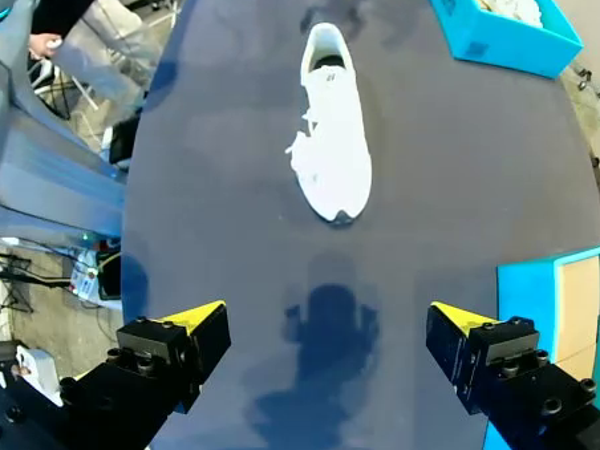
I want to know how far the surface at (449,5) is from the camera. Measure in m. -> About 0.376 m.
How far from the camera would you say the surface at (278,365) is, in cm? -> I'd say 38.2 cm.
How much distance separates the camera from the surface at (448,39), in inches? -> Its depth is about 16.8 in.
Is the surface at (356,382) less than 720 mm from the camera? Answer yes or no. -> Yes
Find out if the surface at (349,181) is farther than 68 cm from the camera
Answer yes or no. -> No
